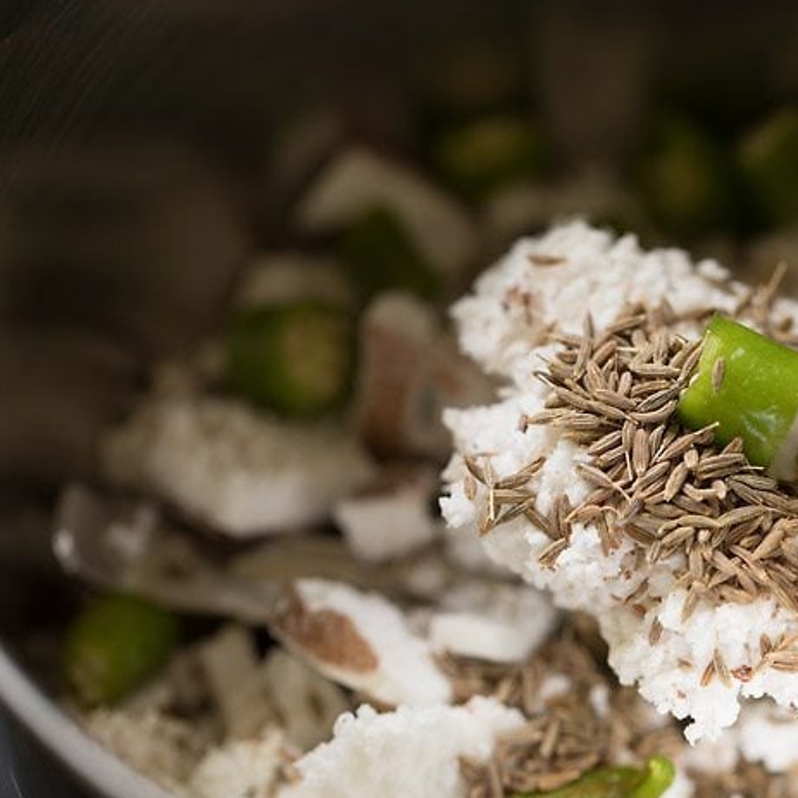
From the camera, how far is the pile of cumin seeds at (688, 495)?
20.4 cm
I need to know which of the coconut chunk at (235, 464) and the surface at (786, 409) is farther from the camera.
the coconut chunk at (235, 464)
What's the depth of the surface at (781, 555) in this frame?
20.3 cm
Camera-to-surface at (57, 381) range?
24.0 cm
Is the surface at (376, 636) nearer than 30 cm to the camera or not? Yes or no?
yes
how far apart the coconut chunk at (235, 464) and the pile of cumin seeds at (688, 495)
6.0 cm
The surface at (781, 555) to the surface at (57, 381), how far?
7.9 cm
